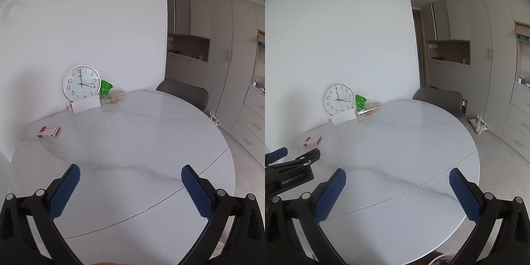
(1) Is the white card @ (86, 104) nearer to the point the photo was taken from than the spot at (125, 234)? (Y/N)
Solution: N.
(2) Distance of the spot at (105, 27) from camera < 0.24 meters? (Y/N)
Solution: N.
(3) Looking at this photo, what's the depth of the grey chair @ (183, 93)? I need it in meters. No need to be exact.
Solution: 0.98 meters.
